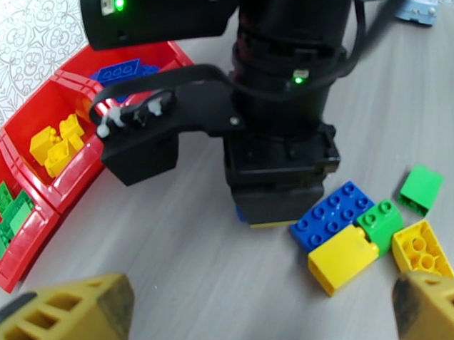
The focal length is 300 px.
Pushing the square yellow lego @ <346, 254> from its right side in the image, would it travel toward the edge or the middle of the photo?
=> the middle
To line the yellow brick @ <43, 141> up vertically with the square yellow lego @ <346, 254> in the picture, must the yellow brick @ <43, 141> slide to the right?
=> yes
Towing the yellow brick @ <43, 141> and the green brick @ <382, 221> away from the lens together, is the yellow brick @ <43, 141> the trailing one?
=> no
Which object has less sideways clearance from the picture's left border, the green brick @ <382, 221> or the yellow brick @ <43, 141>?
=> the yellow brick
